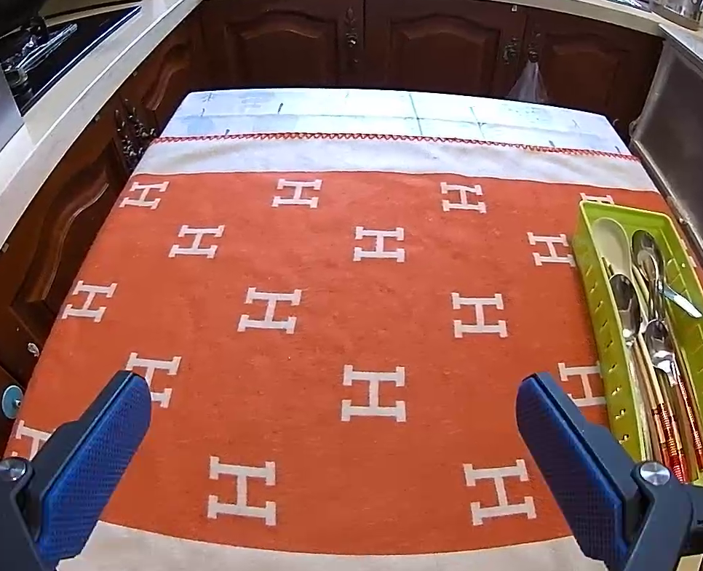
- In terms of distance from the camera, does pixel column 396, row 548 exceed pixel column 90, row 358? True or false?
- false
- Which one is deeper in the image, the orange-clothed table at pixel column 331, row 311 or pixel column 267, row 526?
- the orange-clothed table at pixel column 331, row 311
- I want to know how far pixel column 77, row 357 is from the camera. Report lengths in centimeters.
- 32.6 cm
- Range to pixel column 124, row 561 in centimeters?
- 23.0 cm
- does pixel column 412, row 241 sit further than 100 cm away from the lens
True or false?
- false
